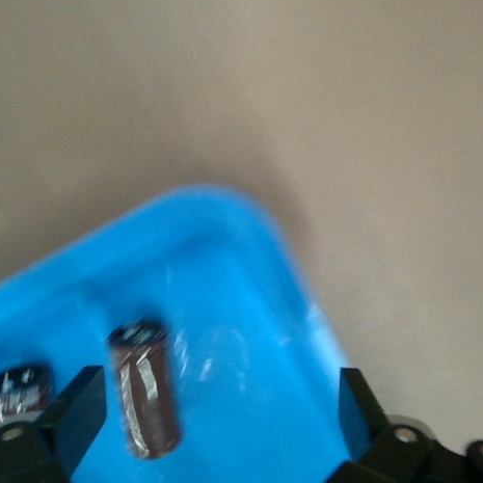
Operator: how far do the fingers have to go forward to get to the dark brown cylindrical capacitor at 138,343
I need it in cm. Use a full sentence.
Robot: Moving straight along its axis, the tool tip reaches the level of the dark brown cylindrical capacitor at 138,343 after 1.7 centimetres.
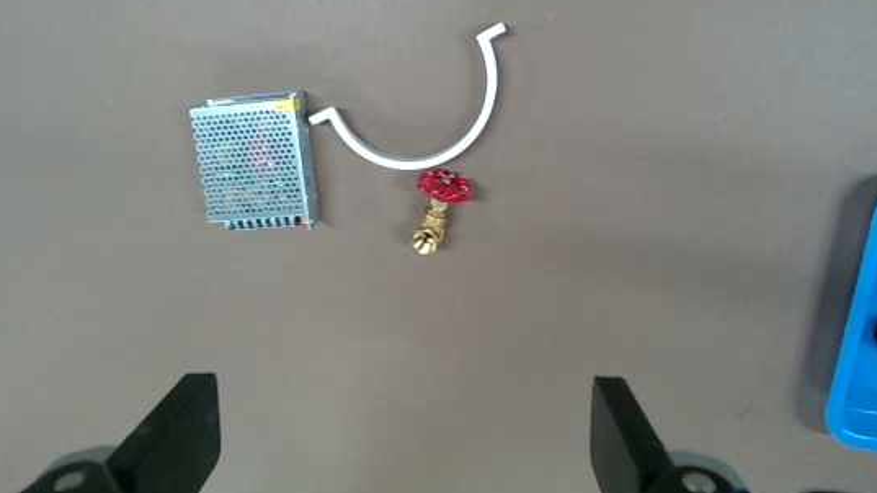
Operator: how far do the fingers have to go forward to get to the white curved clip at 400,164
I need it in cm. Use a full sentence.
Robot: Moving straight along its axis, the tool tip reaches the level of the white curved clip at 400,164 after 43.4 centimetres.
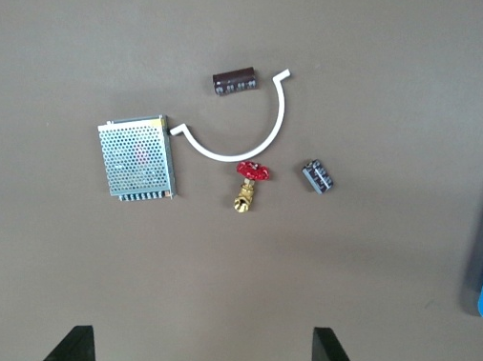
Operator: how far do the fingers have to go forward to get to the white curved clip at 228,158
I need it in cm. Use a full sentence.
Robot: Moving straight along its axis, the tool tip reaches the level of the white curved clip at 228,158 after 42.0 centimetres.
